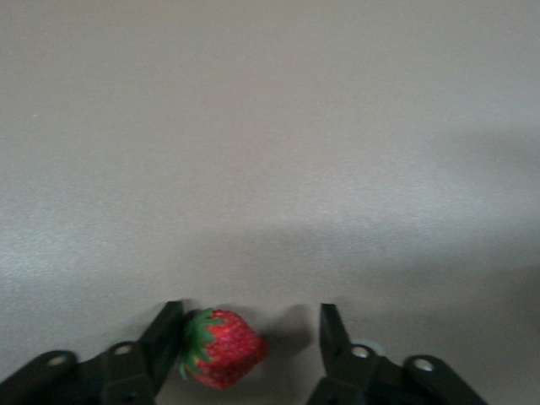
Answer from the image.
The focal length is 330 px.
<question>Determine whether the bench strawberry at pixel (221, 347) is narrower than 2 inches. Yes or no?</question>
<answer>yes</answer>
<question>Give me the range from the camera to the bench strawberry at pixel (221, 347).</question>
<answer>Its depth is about 13.4 centimetres.</answer>
